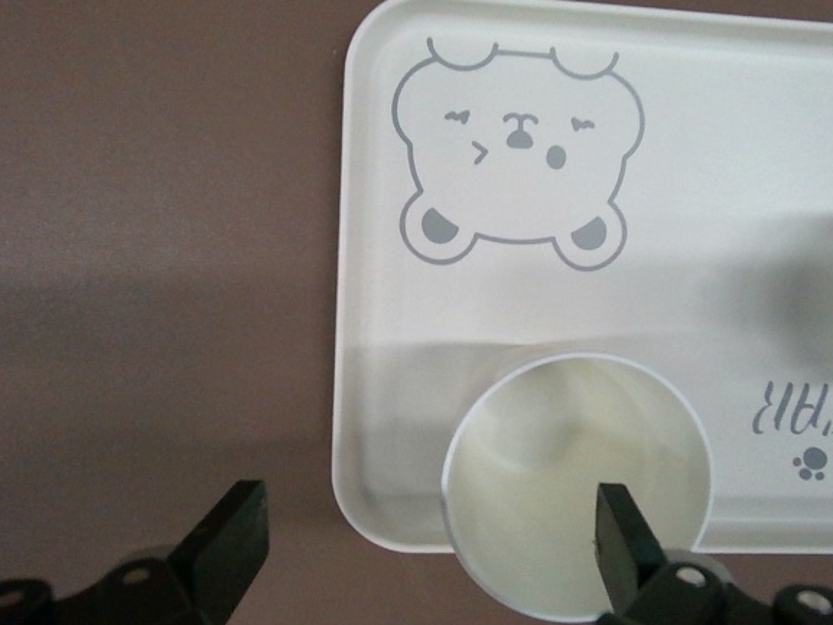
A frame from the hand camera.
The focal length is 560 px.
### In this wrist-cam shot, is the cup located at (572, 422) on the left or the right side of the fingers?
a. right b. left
a

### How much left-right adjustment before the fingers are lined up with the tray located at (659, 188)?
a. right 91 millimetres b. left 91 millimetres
a

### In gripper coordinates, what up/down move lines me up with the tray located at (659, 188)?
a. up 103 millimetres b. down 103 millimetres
a

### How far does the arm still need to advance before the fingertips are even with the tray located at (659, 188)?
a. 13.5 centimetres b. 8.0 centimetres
b

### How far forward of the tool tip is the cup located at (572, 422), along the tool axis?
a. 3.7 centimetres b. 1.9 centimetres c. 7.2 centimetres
c

